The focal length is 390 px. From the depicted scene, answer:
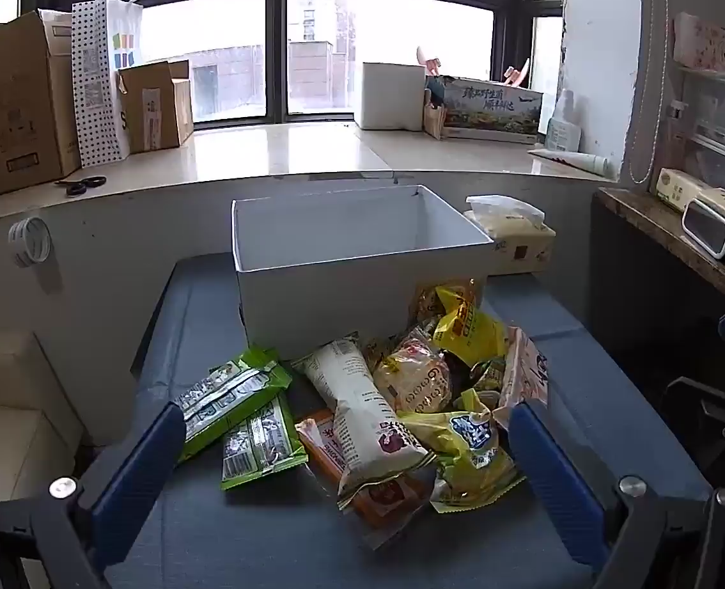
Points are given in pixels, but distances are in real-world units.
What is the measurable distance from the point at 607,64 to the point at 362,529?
1.011 metres

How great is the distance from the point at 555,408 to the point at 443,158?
536 mm

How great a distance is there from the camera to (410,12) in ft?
3.161

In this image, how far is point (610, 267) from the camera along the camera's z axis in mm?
871

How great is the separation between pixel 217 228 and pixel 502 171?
1.742 feet

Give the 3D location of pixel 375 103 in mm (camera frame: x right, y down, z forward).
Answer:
(36, -479, 909)

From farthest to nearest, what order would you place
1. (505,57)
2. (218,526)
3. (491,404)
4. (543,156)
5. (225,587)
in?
1. (505,57)
2. (543,156)
3. (491,404)
4. (218,526)
5. (225,587)

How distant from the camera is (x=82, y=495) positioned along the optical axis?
0.060 meters

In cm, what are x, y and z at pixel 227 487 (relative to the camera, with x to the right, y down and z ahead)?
(-11.1, 16.1, 28.6)

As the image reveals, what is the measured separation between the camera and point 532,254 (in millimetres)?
599

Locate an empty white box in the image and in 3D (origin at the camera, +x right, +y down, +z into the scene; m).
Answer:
(345, 268), at (-0.017, -0.026, 0.391)

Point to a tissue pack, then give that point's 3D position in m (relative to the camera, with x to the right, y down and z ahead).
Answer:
(510, 229), at (0.230, -0.100, 0.576)

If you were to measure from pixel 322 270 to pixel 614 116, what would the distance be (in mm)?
802

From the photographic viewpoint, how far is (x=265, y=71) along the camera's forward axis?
3.174 feet

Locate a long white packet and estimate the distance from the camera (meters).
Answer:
(364, 414), 0.289 meters

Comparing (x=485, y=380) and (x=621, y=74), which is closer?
(x=485, y=380)

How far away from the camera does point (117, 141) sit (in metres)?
0.705

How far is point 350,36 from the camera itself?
3.208 ft

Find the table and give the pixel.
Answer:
[293, 561]

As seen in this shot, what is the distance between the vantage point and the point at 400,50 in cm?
103.2

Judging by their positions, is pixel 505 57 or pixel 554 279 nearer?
pixel 554 279
